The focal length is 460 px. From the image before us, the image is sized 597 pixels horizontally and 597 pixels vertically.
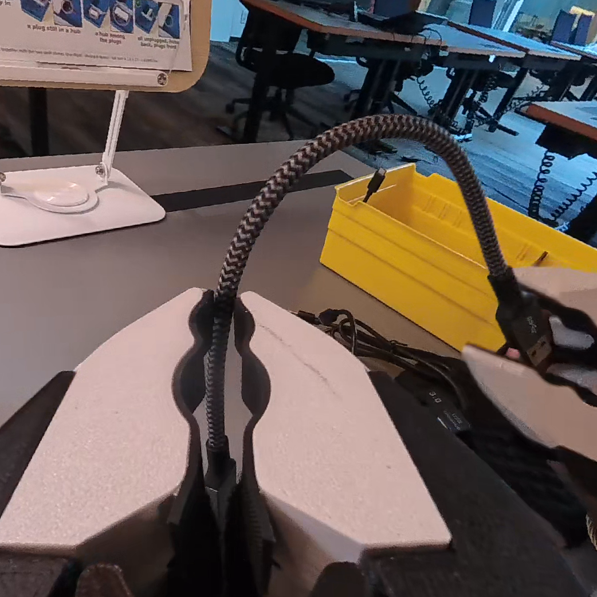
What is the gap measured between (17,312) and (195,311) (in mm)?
353

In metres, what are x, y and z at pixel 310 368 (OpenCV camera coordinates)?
(0.001, 0.015, 0.096)

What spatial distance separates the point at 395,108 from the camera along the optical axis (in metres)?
4.40

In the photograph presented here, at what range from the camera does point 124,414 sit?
79 mm

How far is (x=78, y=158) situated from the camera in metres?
0.66

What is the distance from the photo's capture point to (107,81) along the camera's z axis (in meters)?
0.47

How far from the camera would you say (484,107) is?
17.589 ft

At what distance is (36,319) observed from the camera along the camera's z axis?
0.38 m

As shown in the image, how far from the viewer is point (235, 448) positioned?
0.34 m

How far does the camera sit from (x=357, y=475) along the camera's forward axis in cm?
7.3

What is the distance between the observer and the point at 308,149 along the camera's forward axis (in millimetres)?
127

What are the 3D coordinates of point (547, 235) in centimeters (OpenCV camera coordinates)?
(29.7, -7.3, 63.8)

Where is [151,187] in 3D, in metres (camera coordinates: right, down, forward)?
(-0.218, -0.157, 0.651)
